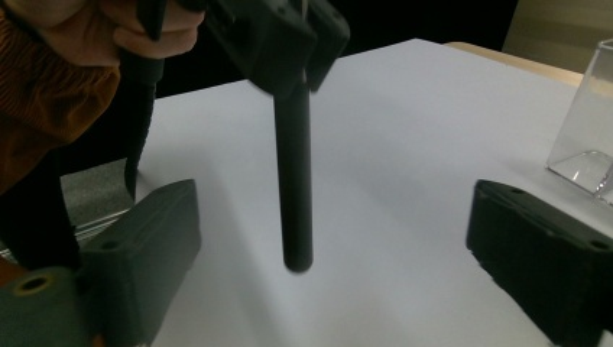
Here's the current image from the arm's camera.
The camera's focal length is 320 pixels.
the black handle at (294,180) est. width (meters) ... 0.011
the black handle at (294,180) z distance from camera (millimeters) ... 108
